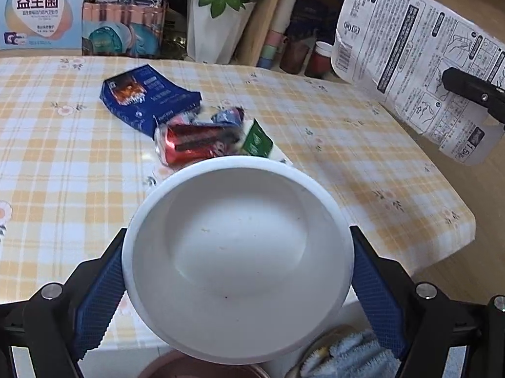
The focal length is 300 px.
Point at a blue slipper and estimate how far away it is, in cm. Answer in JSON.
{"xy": [342, 366], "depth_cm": 44.8}
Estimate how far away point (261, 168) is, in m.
0.103
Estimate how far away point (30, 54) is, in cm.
62.1
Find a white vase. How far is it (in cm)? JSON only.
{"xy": [213, 25], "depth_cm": 68.7}
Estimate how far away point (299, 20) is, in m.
0.991
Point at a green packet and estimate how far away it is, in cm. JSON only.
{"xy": [258, 141], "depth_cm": 43.9}
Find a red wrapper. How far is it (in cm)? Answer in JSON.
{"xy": [196, 137], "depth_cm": 40.0}
